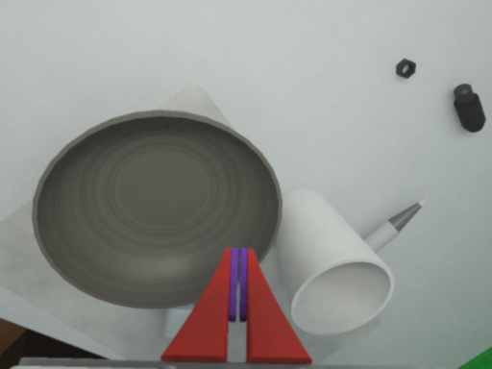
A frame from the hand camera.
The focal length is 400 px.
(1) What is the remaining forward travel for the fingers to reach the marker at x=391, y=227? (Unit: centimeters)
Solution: approximately 15.7cm
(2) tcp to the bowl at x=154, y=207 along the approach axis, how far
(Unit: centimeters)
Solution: approximately 13.3cm
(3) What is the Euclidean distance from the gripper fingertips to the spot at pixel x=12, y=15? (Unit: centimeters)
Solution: approximately 21.2cm
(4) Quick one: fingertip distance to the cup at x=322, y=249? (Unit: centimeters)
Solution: approximately 14.4cm
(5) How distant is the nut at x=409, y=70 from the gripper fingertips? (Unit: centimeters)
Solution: approximately 24.0cm
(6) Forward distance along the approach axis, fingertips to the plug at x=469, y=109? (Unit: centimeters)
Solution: approximately 18.9cm
